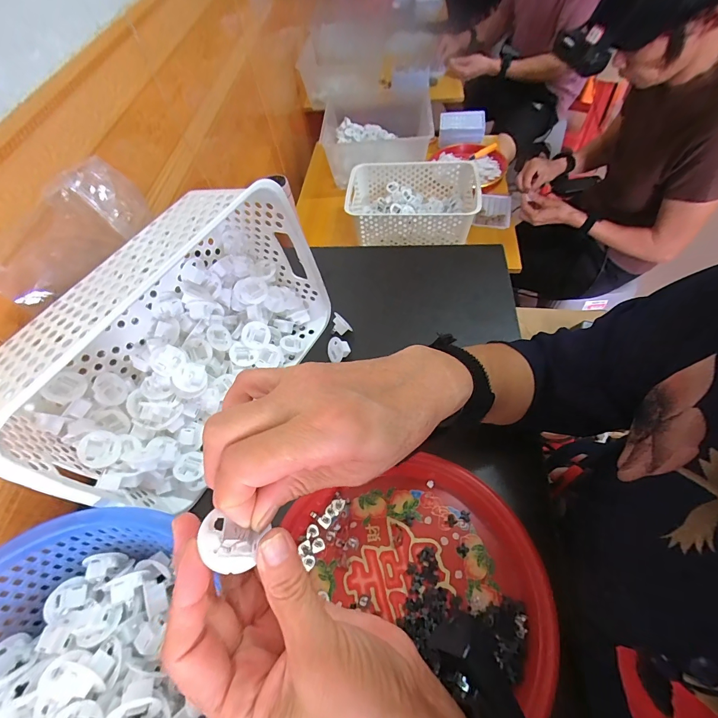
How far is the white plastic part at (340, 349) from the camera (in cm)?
44.9
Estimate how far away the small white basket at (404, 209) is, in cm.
88.2
